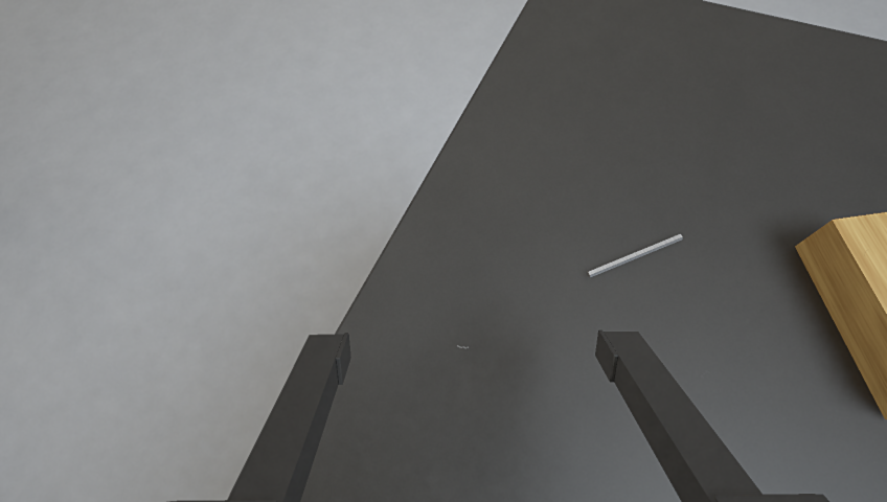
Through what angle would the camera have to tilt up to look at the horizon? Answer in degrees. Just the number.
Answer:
64
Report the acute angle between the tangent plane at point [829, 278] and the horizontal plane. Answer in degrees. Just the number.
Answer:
90
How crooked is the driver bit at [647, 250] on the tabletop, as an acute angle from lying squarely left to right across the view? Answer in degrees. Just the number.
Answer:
22
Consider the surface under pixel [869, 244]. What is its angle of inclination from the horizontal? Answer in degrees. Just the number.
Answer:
0
